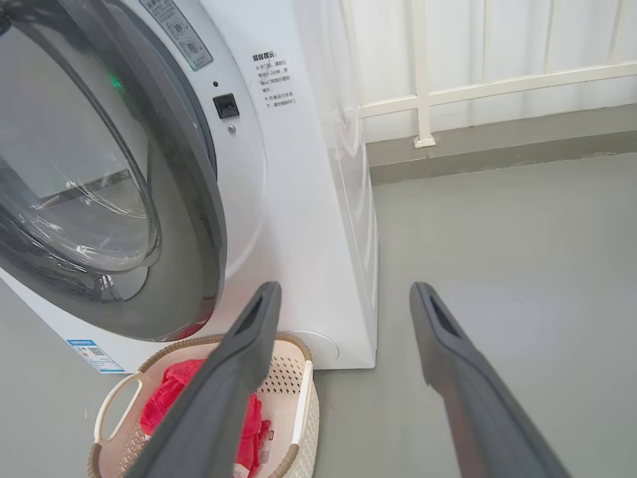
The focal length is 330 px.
Work out how far the small dark latch socket at (225, 105) is from the camera's viewpoint. Report lengths in cm. Roughly is fine.
=> 33
Which is closer to the camera if you compare the washing machine at (309, 198) and the surface at (446, 202)?
=> washing machine at (309, 198)
The surface at (567, 382) — depth in cm? Roughly is fine.
=> 45
i need the depth for the surface at (351, 320)
Report lengths in cm. Roughly is fine.
=> 46
How far back from the surface at (497, 239) is the surface at (618, 36) along the optical axis in cm? Roughly is fine.
=> 13
Camera distance of the surface at (387, 246) in cm? Roughly is fine.
=> 82
Estimate, in the real 3D scene, the distance from the small dark latch socket at (225, 105) to the washing machine at (309, 198). Report lengths in cm. Roughly is fine.
=> 13
